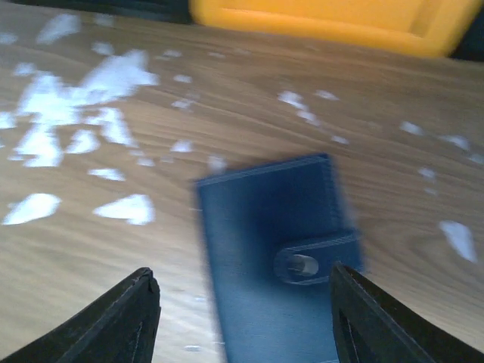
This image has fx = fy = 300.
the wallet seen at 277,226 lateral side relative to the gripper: Right.
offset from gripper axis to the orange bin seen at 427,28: 8.0 cm to the right and 7.6 cm up.
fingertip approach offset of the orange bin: 7.3 cm.
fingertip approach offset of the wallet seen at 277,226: 5.3 cm.
